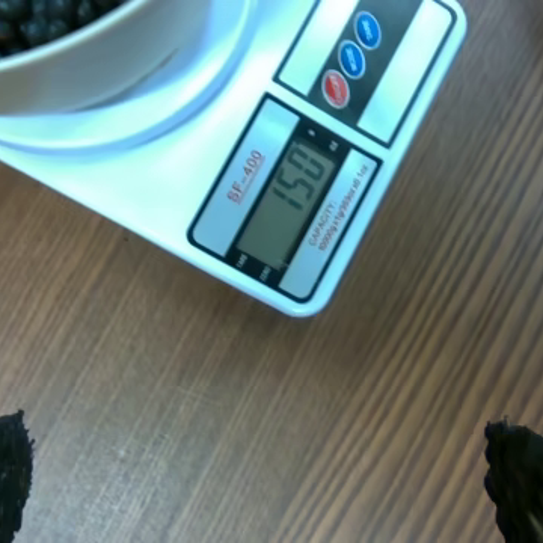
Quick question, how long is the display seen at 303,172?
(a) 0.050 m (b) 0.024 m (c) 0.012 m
a
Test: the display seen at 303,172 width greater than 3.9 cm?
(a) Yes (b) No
b
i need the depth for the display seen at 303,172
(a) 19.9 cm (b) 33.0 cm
a
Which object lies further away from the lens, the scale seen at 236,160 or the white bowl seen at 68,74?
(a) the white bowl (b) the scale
b
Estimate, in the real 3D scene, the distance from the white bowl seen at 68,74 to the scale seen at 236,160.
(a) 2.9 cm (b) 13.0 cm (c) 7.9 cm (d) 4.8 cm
c
